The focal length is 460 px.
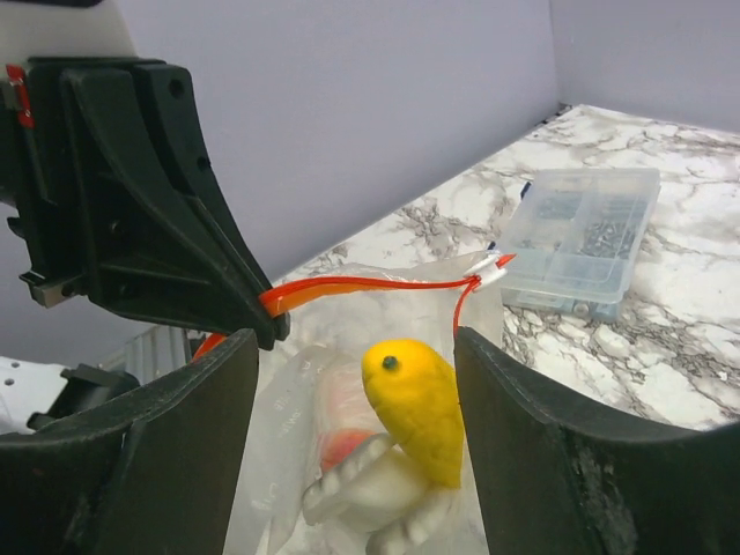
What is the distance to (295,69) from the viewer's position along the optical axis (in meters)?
0.603

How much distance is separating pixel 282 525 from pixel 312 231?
441 millimetres

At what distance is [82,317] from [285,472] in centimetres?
42.2

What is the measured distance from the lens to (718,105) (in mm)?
571

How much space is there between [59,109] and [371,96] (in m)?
0.556

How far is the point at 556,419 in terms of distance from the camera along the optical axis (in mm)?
75

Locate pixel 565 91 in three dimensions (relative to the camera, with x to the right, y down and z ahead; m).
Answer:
(0.336, -0.327, 0.784)

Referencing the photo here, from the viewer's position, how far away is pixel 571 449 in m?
0.061

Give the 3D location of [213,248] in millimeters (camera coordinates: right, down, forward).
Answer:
(-65, -13, 186)

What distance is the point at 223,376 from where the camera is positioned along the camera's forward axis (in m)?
0.113

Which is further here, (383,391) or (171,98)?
(383,391)

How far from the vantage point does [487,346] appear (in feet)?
0.400

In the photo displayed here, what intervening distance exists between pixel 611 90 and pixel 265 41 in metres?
0.525

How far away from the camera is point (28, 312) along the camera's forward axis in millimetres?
611

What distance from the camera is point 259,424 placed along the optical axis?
461 mm

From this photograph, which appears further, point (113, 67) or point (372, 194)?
point (372, 194)

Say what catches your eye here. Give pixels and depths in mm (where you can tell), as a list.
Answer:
- red-orange fruit (345, 444)
- yellow lemon (419, 405): 214 mm
- white mushroom (370, 498): 243 mm

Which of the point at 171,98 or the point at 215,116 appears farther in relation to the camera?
the point at 215,116
